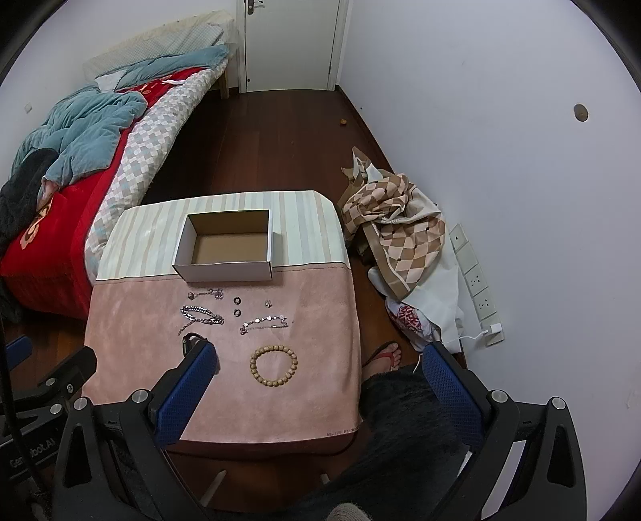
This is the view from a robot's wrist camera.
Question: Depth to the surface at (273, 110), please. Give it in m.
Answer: Close to 1.641 m.

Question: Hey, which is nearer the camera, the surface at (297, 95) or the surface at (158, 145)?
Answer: The surface at (158, 145) sits closer.

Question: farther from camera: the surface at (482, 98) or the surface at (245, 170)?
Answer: The surface at (245, 170) is deeper.

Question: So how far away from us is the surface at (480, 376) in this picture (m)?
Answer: Close to 0.679 m.

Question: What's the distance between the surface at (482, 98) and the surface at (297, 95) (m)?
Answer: It comes to 1.857 m.

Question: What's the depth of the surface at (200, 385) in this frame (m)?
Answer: The camera is 0.087 m from the surface at (200, 385).

